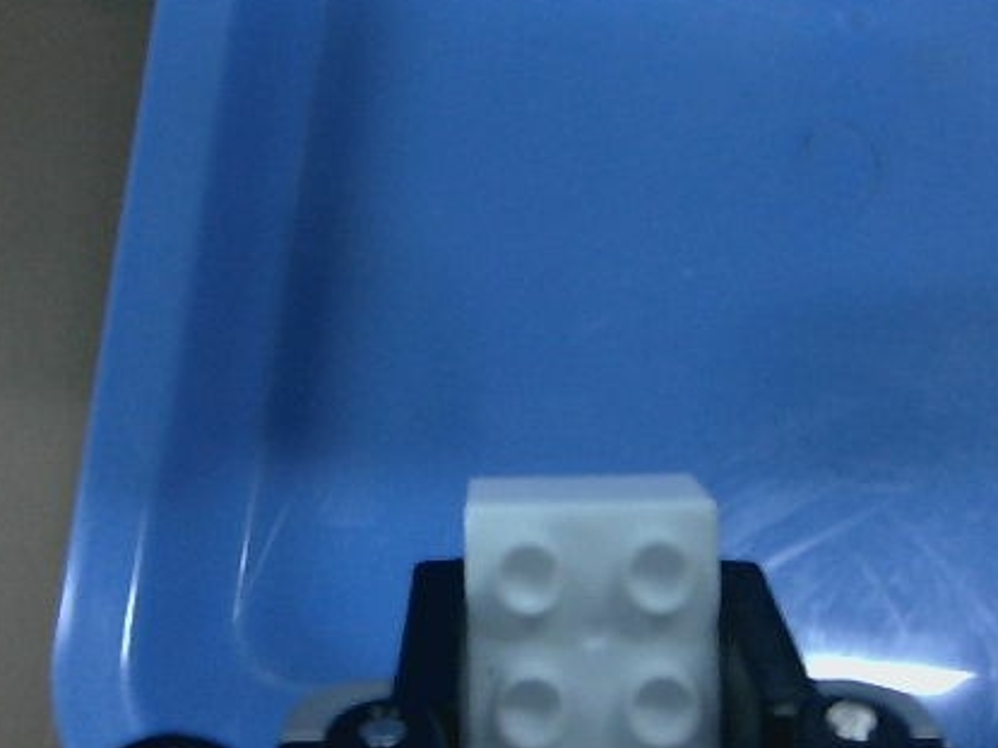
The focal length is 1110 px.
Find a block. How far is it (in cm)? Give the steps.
Location: (592, 573)
Opposite edges: (467, 619), (715, 619)
Span in pixels = 715 - 467 = 248 px
Physical span ~ 3.1 cm
Depth = focal length * physical span / span in pixels = 1110 * 3.1 / 248 = 13.9 cm
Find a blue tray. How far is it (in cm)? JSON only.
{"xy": [715, 58], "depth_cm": 22.3}
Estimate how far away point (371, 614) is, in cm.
21.5
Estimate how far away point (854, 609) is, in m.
0.218
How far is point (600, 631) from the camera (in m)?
0.139
